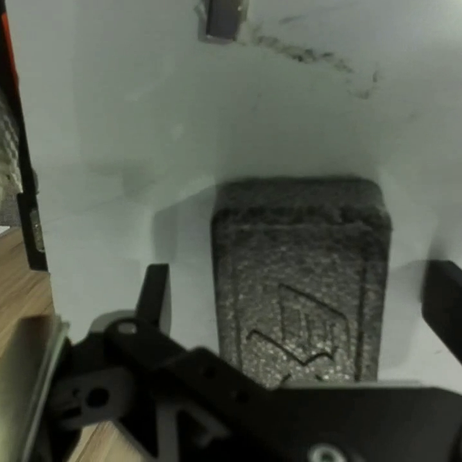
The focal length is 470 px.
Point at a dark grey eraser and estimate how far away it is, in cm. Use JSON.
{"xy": [305, 269], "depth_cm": 13.5}
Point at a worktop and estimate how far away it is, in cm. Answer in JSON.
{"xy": [113, 122], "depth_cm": 15.9}
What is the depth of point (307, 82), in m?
0.14
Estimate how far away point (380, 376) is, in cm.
17.5
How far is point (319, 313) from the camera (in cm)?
13.9
